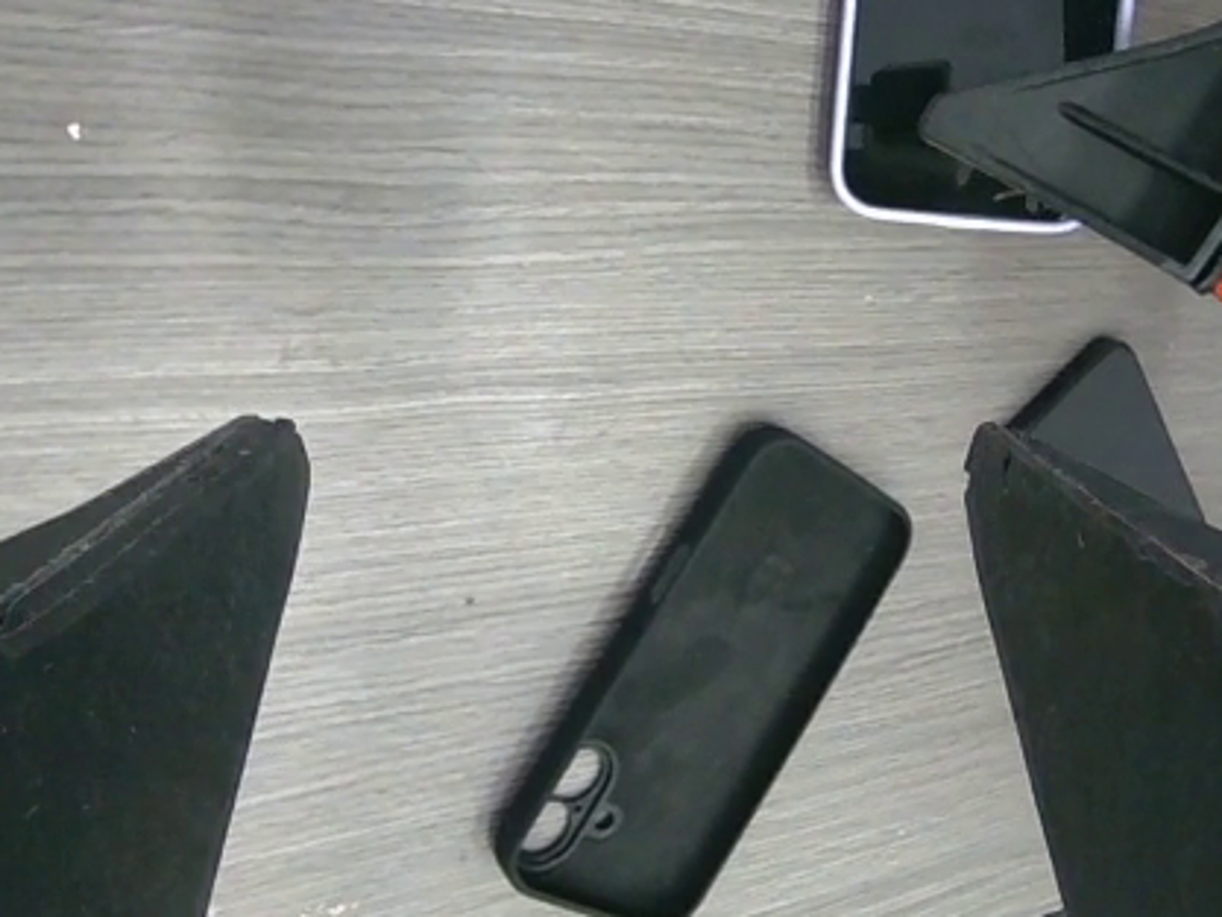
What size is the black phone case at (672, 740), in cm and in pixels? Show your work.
Actual size ≈ 15.4 cm
Edges: (572, 907), (839, 463)
Apparent size = √((839 - 572)² + (907 - 463)²) = 518 px
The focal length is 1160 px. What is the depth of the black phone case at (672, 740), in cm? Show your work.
Depth = focal length × actual size / apparent size = 1160 × 15.4 / 518 = 34.5 cm
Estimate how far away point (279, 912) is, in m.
0.298
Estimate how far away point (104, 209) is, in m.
0.246
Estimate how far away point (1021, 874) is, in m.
0.441
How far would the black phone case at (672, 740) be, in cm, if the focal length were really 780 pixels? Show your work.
Depth = focal length × actual size / apparent size = 780 × 15.4 / 518 = 23.2 cm
